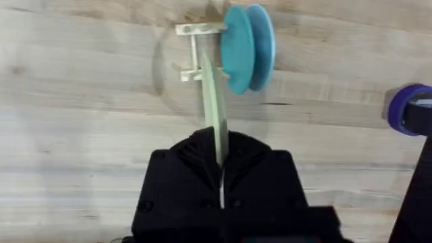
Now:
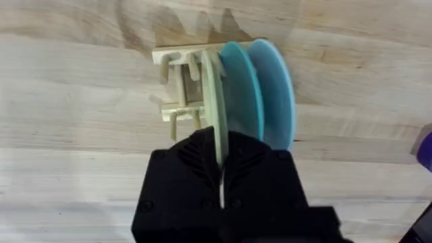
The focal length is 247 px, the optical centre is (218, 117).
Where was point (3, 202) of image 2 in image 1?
[48, 162]
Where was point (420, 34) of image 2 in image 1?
[363, 16]
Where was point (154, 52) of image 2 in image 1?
[177, 26]
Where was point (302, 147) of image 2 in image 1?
[290, 110]
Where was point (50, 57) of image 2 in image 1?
[105, 32]
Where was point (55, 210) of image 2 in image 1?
[88, 171]
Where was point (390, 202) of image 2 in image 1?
[377, 169]
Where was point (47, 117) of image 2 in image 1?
[95, 80]
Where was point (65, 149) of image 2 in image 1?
[105, 110]
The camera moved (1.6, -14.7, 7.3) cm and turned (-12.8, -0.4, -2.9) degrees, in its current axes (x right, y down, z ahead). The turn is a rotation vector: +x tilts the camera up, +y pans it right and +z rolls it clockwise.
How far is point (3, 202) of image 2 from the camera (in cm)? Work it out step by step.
Match in image 1: (48, 162)
Lens distortion: small
With the camera's turn undone = (48, 162) rotated by (12.8, 0.4, 2.9) degrees = (52, 98)
Disparity in y = 98 - 202 = -104 px
Pixels from centre = 98 - 117 = -19 px
Depth = (focal length × move down - pixels from centre × move ahead) / disparity = (247 × (-14.7) - (-19) × 7.3) / (-104) = (-3630.9 - (-138.7)) / (-104) = -3492.2 / (-104) = 33.6 cm
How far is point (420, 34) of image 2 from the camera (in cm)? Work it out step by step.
Match in image 1: (363, 16)
Lens distortion: small
With the camera's turn undone = (363, 16) rotated by (12.8, 0.4, 2.9) degrees = (391, -48)
Disparity in y = -48 - 34 = -82 px
Pixels from centre = -48 - 117 = -165 px
Depth = (focal length × move down - pixels from centre × move ahead) / disparity = (247 × (-14.7) - (-165) × 7.3) / (-82) = (-3630.9 - (-1204.5)) / (-82) = -2426.4 / (-82) = 29.6 cm
